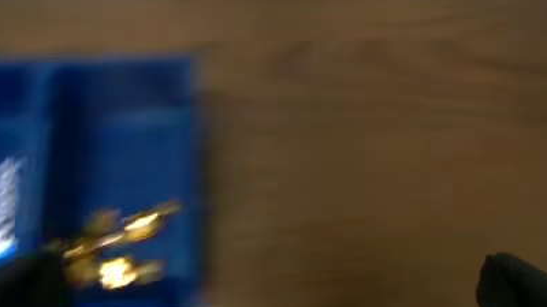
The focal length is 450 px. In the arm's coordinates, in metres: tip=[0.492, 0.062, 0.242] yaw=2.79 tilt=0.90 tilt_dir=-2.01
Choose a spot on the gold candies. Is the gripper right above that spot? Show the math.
Gold candies: pixel (116, 273)
Going straight down, the gripper lands at: (235, 288)
Offset right in the image ≈ -0.084 m
Offset up in the image ≈ 0.008 m
Image right, in the arm's axes = (cos(yaw), sin(yaw)) = (cos(2.79), sin(2.79)) = (-0.939, 0.344)
Image up, in the arm's axes = (-sin(yaw), cos(yaw)) = (-0.344, -0.939)
Move = offset right * image right + offset up * image up = -0.084 * (-0.939, 0.344) + 0.008 * (-0.344, -0.939) = (0.076, -0.036) m
Target = tip + move = (0.492, 0.062) + (0.076, -0.036) = (0.568, 0.026) m
Length of the move = sqrt(0.076^2 + (-0.036)^2) = 0.084 m
Lined up (within 0.02 m)? 0.084 >= 0.02, so no
